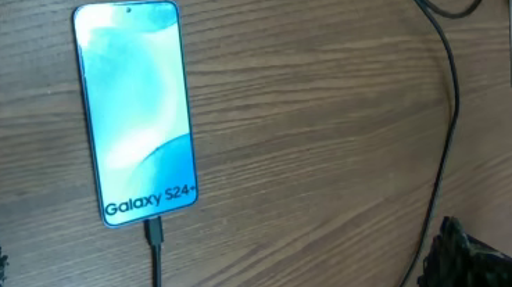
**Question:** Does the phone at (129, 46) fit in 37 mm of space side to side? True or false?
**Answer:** False

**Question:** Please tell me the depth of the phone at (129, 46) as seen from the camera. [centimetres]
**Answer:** Approx. 31.8 cm

